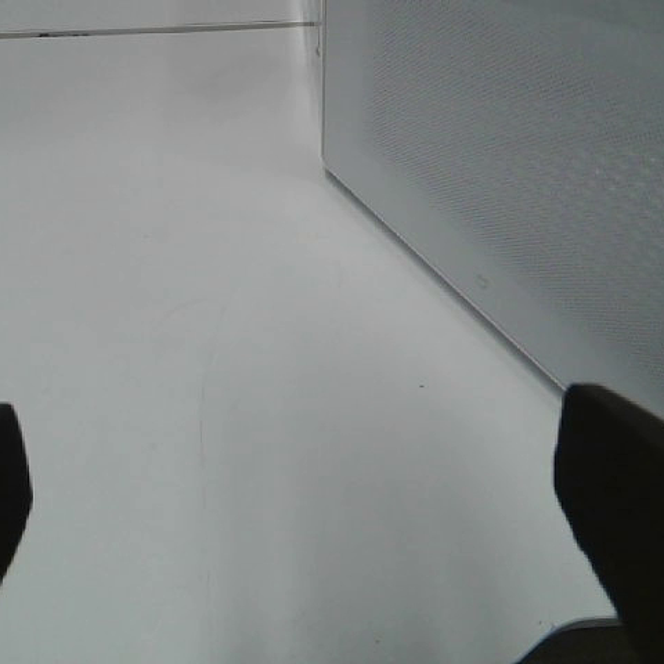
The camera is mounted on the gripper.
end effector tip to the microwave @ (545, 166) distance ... 11 inches
